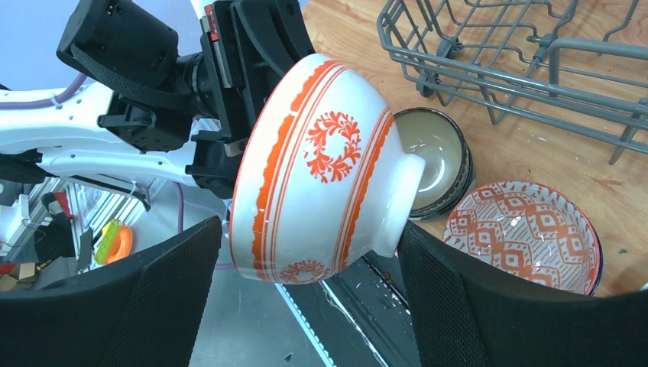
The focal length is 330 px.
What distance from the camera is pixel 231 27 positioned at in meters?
0.20

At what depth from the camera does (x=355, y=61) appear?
54.8cm

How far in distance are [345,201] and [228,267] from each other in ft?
1.59

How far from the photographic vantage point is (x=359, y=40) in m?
0.56

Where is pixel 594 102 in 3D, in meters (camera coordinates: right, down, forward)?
(0.182, -0.053, 0.217)

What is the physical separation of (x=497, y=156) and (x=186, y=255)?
0.38m

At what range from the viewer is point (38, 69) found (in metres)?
0.54

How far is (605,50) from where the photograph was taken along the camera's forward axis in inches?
7.10

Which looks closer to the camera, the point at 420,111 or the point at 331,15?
the point at 420,111

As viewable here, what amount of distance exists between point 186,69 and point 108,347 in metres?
0.23

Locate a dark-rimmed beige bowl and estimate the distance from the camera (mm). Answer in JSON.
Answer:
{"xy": [432, 152], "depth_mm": 369}

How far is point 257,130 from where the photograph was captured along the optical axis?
11.6cm

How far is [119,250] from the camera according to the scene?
0.72 metres

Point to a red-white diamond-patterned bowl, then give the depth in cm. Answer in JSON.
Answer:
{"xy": [526, 233], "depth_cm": 30.0}

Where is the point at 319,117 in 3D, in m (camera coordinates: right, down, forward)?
(-0.001, -0.023, 0.117)

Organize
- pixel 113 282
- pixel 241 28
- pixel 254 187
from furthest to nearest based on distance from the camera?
1. pixel 241 28
2. pixel 254 187
3. pixel 113 282

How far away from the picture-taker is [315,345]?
16.95 inches

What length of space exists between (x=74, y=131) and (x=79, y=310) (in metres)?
0.35

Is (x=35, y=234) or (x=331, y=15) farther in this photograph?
(x=35, y=234)
